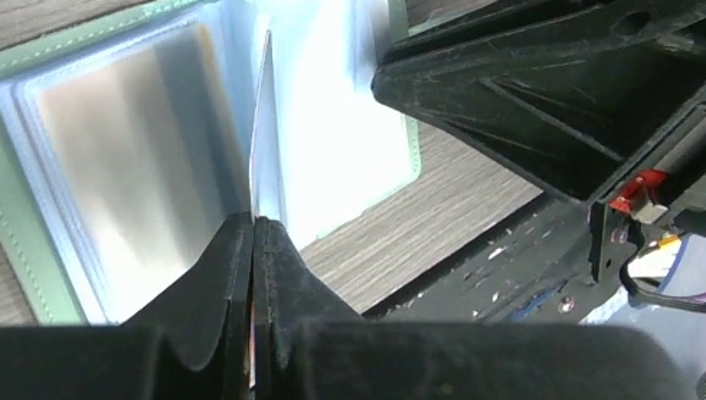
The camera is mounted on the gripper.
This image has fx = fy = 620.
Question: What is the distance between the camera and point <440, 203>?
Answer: Approx. 0.294 m.

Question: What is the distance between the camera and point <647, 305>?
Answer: Approx. 0.509 m.

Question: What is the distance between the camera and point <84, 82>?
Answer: Approx. 0.154 m.

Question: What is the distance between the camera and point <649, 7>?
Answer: Approx. 0.175 m.

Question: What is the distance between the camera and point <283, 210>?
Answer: Approx. 0.221 m.

